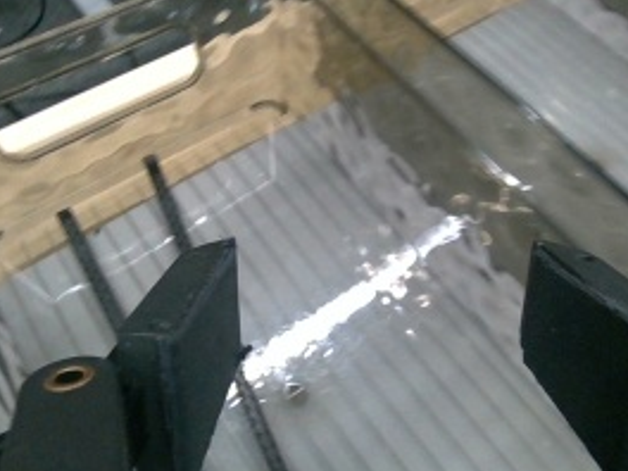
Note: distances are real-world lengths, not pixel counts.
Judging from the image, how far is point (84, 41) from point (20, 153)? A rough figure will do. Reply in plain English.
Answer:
Measured point to point, point (84, 41) and point (20, 153) are 5cm apart.
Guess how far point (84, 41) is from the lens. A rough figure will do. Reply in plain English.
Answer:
Point (84, 41) is at a depth of 18cm.
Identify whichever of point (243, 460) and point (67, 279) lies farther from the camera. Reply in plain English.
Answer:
Depth comparison of point (243, 460) and point (67, 279): the farther is point (67, 279).
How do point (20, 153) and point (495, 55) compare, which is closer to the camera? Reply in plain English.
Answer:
Between point (20, 153) and point (495, 55), the lens is nearest to point (20, 153).
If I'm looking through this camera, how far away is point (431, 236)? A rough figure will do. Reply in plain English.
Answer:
The estimated depth of point (431, 236) from the camera is 20cm.
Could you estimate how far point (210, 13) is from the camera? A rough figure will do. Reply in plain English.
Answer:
The z-distance from the camera to point (210, 13) is 20cm.
